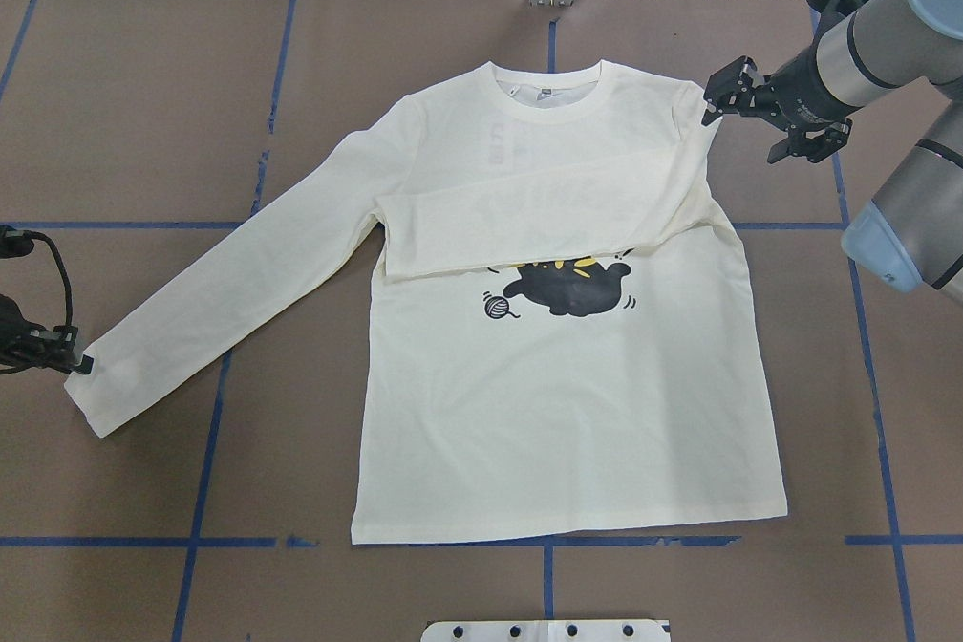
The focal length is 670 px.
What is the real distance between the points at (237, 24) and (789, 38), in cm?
84.5
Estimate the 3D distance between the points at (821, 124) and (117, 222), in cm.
88.3
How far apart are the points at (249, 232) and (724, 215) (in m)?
0.633
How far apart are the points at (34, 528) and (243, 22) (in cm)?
74.4
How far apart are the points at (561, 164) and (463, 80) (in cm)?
20.0
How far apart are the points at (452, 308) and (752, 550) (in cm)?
46.2
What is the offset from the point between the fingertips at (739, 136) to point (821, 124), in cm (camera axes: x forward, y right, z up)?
-12.9, 4.4, -2.2
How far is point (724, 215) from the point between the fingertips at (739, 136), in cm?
14.4
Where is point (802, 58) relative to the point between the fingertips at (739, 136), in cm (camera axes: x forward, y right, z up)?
-15.5, 1.7, 3.1
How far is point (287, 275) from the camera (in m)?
0.865
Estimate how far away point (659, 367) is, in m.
0.828
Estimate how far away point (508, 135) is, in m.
0.944
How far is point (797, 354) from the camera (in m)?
0.841
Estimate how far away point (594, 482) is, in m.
0.776
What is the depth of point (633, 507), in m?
0.766
